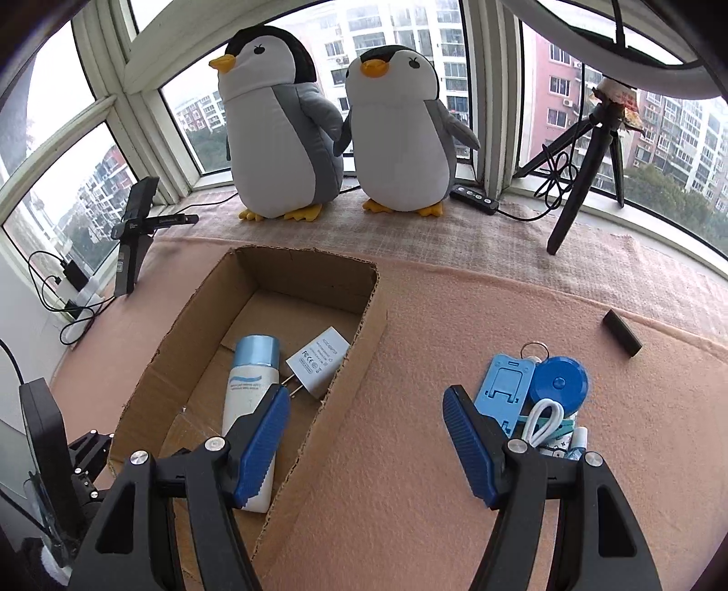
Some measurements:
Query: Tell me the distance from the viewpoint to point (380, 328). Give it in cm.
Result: The depth is 22.7 cm.
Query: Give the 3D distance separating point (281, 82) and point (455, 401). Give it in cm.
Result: 36.9 cm or so.
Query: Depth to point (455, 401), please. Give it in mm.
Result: Around 97 mm.
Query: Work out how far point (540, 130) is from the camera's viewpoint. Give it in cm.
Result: 26.0 cm from the camera.
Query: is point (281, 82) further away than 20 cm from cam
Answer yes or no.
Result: yes
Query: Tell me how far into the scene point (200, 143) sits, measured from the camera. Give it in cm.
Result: 49.0 cm.
